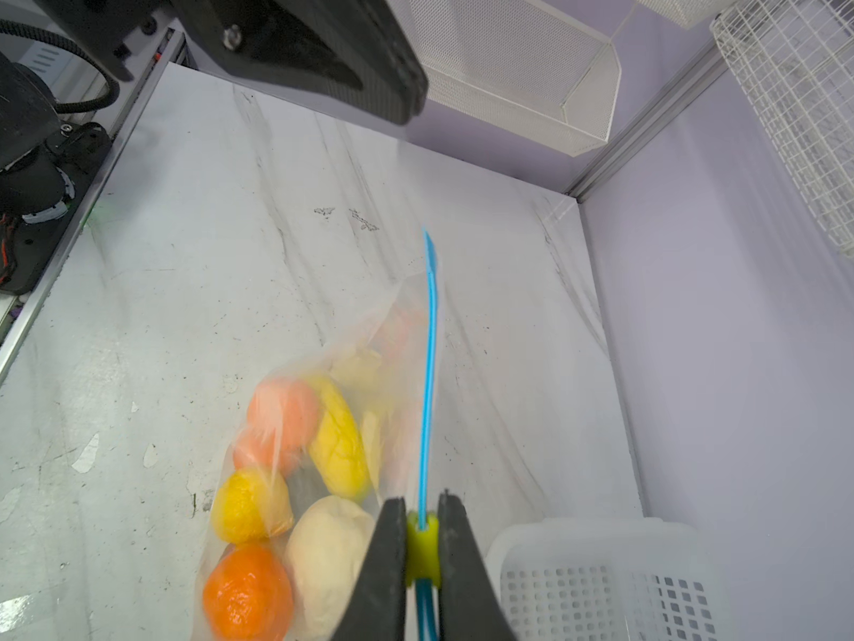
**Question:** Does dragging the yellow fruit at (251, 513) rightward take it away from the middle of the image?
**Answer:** no

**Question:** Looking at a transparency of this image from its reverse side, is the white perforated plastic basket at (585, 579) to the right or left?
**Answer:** left

